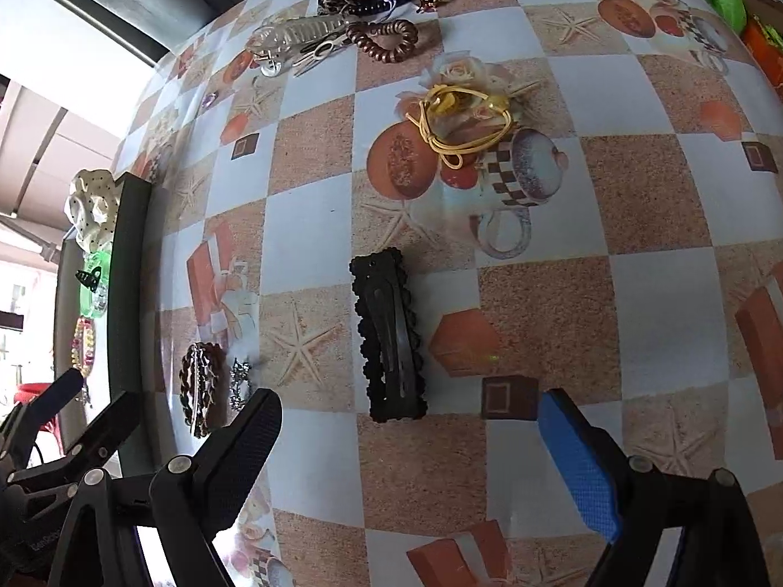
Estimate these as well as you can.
Quick check: width of the black scalloped snap clip?
A) 4.0 in B) 1.0 in C) 7.8 in D) 2.0 in
B)
longest dimension the black scalloped snap clip
A) 0.8 in B) 1.5 in C) 3.1 in D) 0.4 in
C)
what depth is the black scalloped snap clip at
A) 1.5 in B) 12.5 in C) 6.2 in D) 3.1 in
C)
